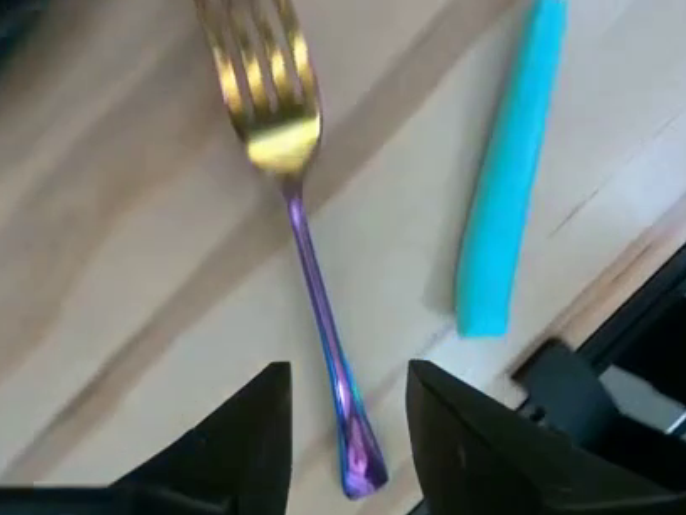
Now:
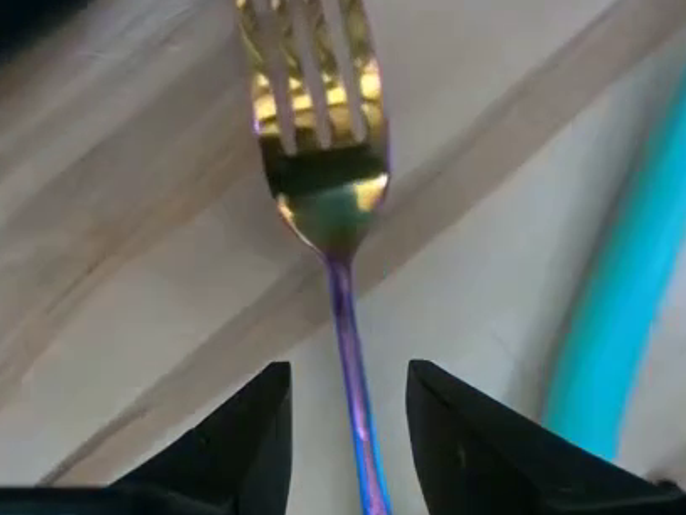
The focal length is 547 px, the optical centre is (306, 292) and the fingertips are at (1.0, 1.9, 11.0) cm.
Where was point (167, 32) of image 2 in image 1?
[146, 28]
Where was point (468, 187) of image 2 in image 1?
[380, 129]
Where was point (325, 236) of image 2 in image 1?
[279, 177]
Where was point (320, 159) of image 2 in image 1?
[271, 117]
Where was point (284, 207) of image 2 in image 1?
[250, 157]
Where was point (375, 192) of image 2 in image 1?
[312, 141]
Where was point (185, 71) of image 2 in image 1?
[163, 58]
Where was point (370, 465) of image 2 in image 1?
[338, 363]
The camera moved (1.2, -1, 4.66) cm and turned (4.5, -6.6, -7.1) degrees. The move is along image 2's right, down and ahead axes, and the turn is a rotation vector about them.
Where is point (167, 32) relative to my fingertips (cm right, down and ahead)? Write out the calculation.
In image 1: (146, 28)
Lens distortion: small
Corrected for the turn = (146, 28) rotated by (-4.5, 6.6, 7.1) degrees = (246, 72)
Parallax in x = 246 − 167 = 79 px
Pixels from centre = 246 − 306 = -60 px
Depth = (focal length × move right − pixels from centre × move ahead) ÷ parallax = (547 × 1.2 − (-60) × 4.66) ÷ 79 = (656.4 − (-279.6)) ÷ 79 = 936 ÷ 79 = 11.8 cm
Right of the camera = (x − centre x) × depth ÷ focal length = (167 − 306) × 11.8 ÷ 547 = -3.0 cm
Down from the camera = (y − centre y) × depth ÷ focal length = (32 − 292) × 11.8 ÷ 547 = -5.6 cm
From the fingertips = (right, down, depth) − fingertips = (-3.0, -5.6, 11.8) − (1.0, 1.9, 11.0) = (-4.0, -7.5, 0.8) cm
Would the fingertips close on that exact spot? no
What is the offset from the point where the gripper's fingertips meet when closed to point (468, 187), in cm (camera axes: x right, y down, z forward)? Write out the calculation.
In image 1: (380, 129)
Lens distortion: small
Corrected for the turn = (380, 129) rotated by (-4.5, 6.6, 7.1) degrees = (460, 186)
Parallax in x = 460 − 468 = -8 px, too small to triangulate
Depth ≈ 14.5 cm
Right of the camera = (x − centre x) × depth ÷ focal length = (468 − 306) × 14.5 ÷ 547 = 4.3 cm
Down from the camera = (y − centre y) × depth ÷ focal length = (187 − 292) × 14.5 ÷ 547 = -2.8 cm
From the fingertips = (right, down, depth) − fingertips = (4.3, -2.8, 14.5) − (1.0, 1.9, 11.0) = (3.3, -4.7, 3.5) cm
Would the fingertips close on that exact spot? no
